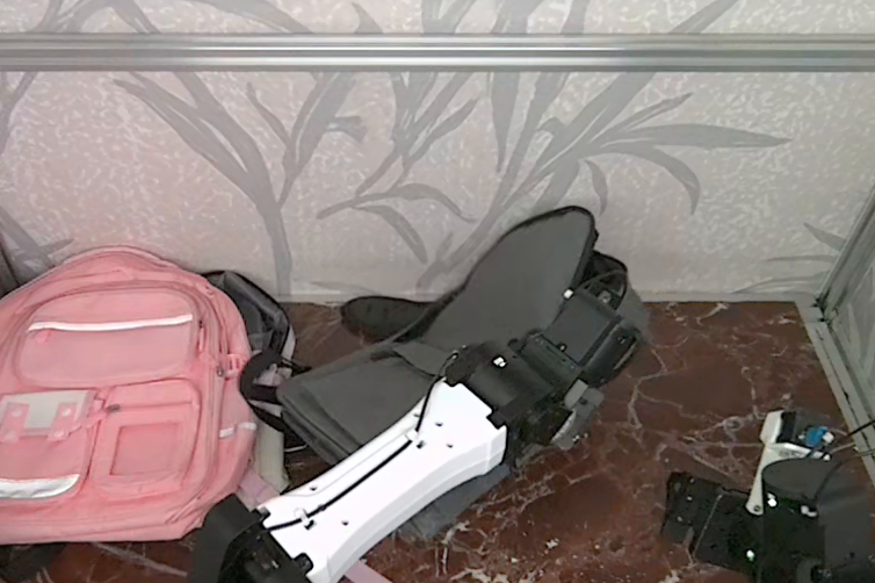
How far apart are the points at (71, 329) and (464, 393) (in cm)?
67.8
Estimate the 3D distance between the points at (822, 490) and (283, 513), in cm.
35.8
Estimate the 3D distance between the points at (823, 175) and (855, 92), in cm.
12.4
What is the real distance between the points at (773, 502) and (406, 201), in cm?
68.1
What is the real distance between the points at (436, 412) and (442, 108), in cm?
56.6
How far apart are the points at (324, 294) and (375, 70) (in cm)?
36.2
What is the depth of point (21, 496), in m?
0.95
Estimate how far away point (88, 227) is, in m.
1.18
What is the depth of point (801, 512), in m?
0.59
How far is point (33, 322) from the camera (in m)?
1.11
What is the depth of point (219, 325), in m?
1.12
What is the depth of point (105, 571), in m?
0.97
